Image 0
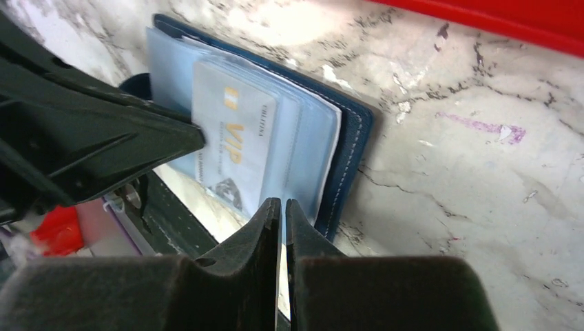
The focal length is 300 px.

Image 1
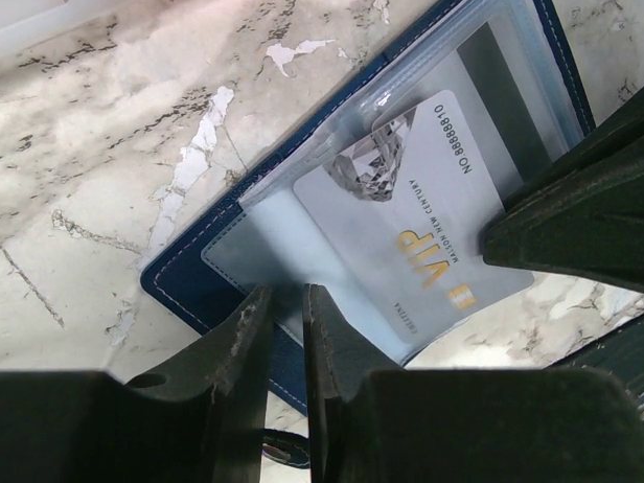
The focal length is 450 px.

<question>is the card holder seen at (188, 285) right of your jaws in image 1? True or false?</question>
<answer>False.</answer>
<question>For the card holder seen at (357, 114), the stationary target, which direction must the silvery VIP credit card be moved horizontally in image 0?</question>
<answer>right</answer>
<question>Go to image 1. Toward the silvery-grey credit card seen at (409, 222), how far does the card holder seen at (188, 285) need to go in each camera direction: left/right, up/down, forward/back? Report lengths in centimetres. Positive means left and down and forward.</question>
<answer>(-7.1, -2.0, +0.7)</answer>
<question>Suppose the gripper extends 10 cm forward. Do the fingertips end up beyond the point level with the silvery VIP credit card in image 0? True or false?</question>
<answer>True.</answer>
